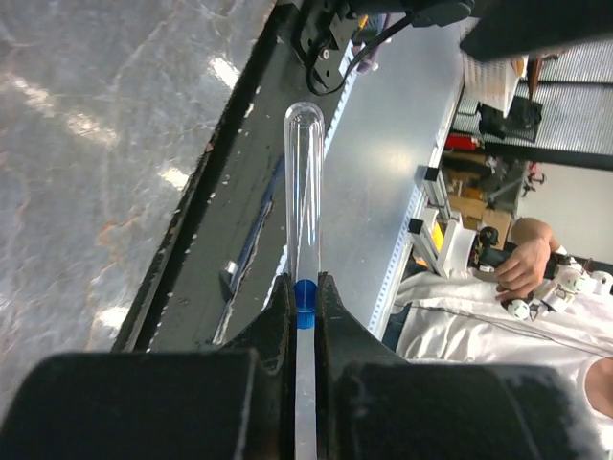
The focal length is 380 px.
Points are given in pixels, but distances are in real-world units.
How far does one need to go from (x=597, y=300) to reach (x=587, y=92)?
7.686ft

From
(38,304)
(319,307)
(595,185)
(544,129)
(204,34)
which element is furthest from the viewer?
(544,129)

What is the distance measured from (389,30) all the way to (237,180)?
0.662 feet

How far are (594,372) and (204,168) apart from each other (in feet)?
2.961

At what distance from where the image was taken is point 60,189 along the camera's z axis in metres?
0.186

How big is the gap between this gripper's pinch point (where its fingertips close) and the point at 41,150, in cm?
14.0

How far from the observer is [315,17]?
31.7 centimetres

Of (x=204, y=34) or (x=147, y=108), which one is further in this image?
(x=204, y=34)

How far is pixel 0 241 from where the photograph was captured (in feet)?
0.555

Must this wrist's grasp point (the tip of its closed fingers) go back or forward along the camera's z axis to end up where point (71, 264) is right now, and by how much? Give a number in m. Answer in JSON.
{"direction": "forward", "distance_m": 0.050}

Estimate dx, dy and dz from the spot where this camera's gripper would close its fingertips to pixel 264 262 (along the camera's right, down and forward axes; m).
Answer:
(-0.042, 0.009, 0.196)

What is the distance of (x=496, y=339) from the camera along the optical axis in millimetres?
869

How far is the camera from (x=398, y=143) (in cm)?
58.3

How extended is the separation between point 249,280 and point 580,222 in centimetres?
280.1

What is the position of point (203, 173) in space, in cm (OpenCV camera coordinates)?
(-7.8, -4.1, 27.0)

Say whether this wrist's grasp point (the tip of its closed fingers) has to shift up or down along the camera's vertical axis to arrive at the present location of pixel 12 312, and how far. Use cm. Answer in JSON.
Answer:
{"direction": "down", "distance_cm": 2.1}

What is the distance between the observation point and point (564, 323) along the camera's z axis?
2.786 ft

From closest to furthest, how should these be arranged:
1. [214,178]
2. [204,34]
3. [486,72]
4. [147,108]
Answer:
[147,108]
[204,34]
[214,178]
[486,72]

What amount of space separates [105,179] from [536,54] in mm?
210

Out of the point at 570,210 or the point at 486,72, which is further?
the point at 570,210

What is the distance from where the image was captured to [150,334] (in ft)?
0.844

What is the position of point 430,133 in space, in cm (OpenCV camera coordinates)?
(22.7, -18.7, 71.8)

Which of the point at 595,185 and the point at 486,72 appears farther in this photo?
the point at 595,185

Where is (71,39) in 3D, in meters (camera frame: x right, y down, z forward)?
(-0.113, -0.090, 0.174)

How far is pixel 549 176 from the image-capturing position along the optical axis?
263.5cm

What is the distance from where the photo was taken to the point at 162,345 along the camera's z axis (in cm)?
26.6

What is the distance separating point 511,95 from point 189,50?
82.4 cm
